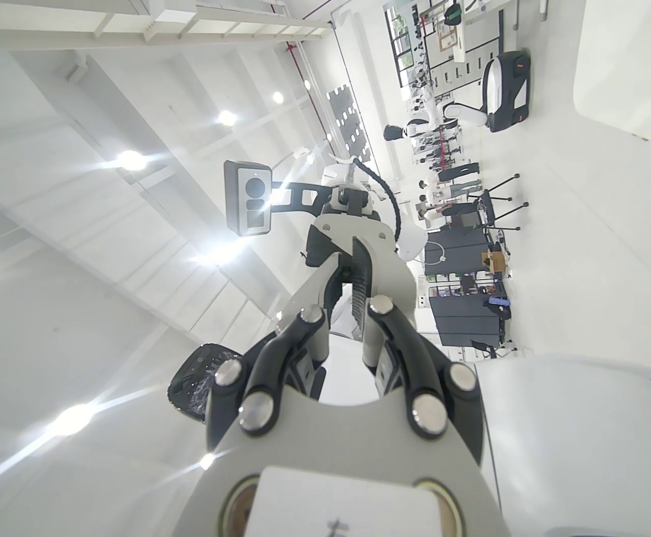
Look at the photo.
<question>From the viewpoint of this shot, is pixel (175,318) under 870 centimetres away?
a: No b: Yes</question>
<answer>b: Yes</answer>
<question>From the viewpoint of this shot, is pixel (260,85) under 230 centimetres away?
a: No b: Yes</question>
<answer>a: No</answer>
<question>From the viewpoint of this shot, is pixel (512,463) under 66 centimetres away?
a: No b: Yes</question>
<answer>b: Yes</answer>
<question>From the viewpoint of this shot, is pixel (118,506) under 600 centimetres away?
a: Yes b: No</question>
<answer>a: Yes</answer>
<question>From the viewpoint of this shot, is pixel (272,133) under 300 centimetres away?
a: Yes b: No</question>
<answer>b: No</answer>
